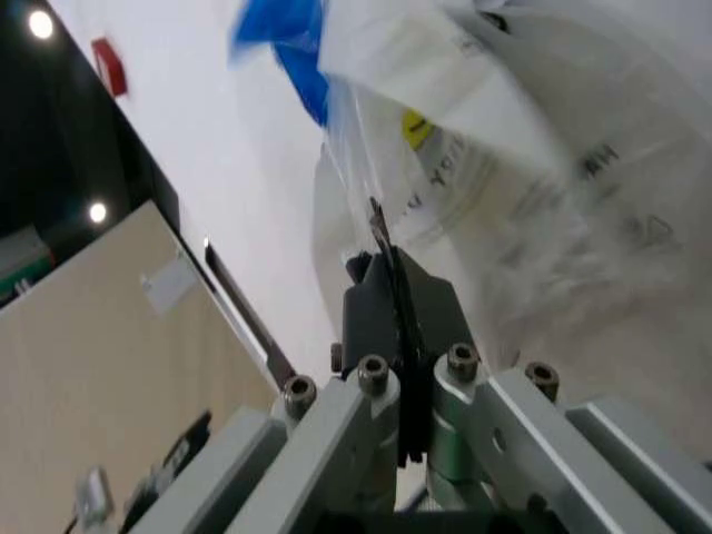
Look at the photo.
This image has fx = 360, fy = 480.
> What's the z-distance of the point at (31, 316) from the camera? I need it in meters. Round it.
2.06 m
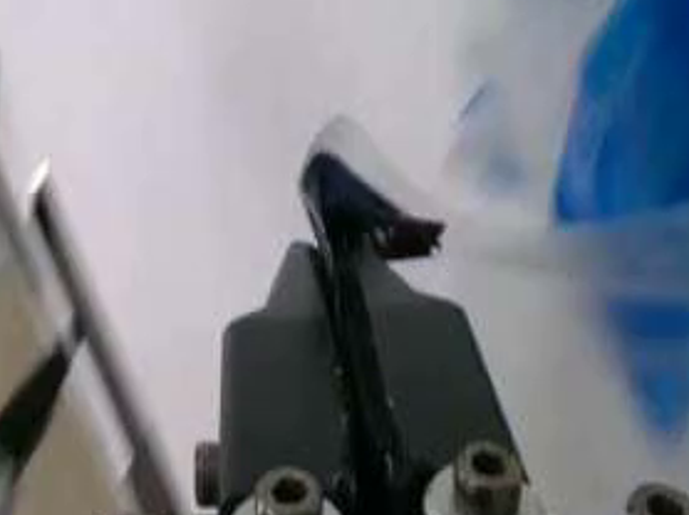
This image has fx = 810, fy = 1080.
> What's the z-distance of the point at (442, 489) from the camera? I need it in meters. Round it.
0.10 m
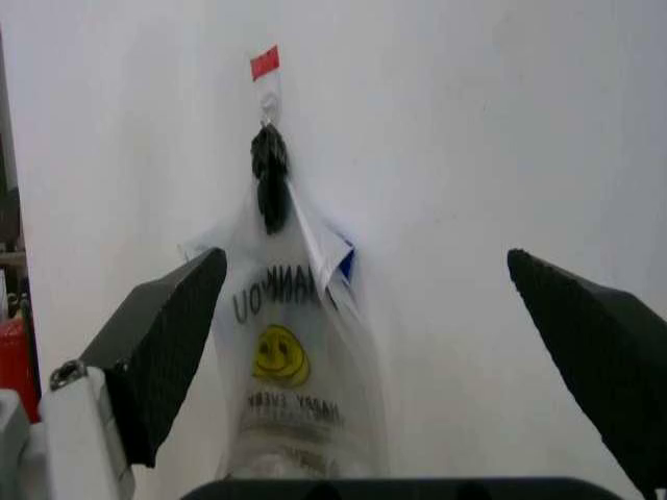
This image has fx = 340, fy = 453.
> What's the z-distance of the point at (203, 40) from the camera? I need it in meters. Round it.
0.55 m
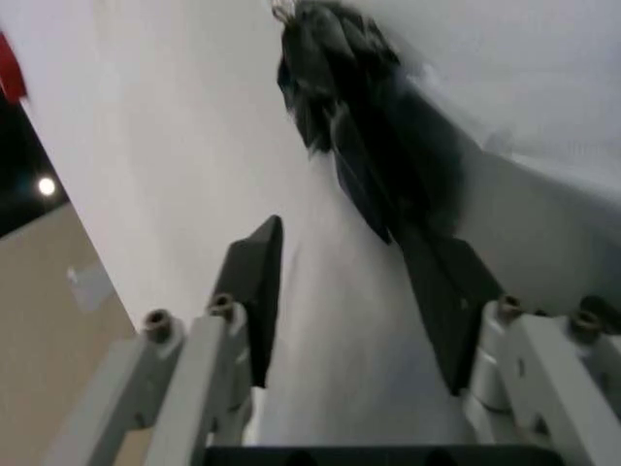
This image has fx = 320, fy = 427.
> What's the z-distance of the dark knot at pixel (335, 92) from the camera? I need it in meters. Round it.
0.13 m
